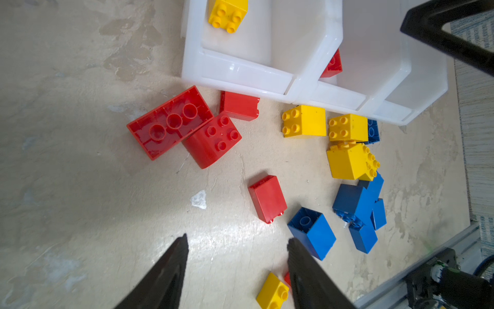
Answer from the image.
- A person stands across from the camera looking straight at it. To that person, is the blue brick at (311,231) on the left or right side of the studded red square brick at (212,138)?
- Left.
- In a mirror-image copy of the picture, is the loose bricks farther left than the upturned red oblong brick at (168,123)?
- Yes.
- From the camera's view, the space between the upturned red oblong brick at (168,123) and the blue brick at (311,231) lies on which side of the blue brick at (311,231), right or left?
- Left.
